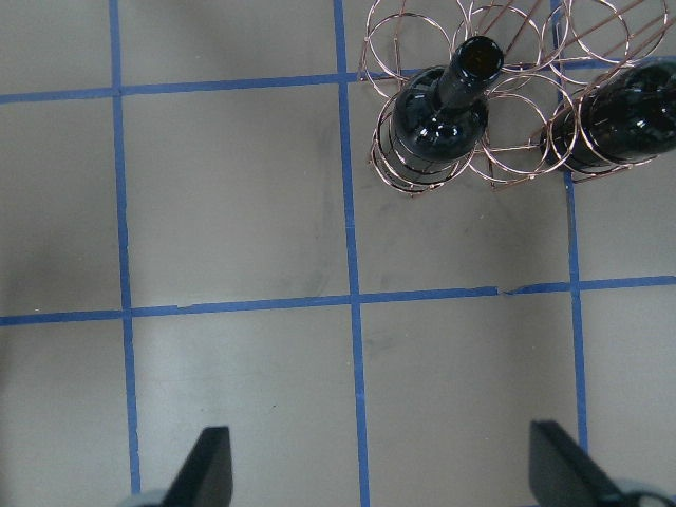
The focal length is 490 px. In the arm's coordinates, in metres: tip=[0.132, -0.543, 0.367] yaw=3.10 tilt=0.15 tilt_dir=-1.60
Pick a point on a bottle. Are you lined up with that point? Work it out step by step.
Bottle: at (439, 115)
Where the gripper would land: (354, 328)
Offset right in the picture ≈ 0.058 m
Offset up in the picture ≈ 0.166 m
Picture right, in the arm's axes = (cos(yaw), sin(yaw)) = (cos(3.10), sin(3.10)) = (-0.999, 0.042)
Picture up, in the arm's axes = (-sin(yaw), cos(yaw)) = (-0.042, -0.999)
Move = offset right × picture right + offset up × picture up = 0.058 × (-0.999, 0.042) + 0.166 × (-0.042, -0.999) = (-0.065, -0.163) m
Target = tip + move = (0.132, -0.543) + (-0.065, -0.163) = (0.067, -0.706) m
Distance to move = √((-0.065)² + (-0.163)²) = 0.175 m
Lined up (within 0.02 m)? 0.175 ≥ 0.02, so no
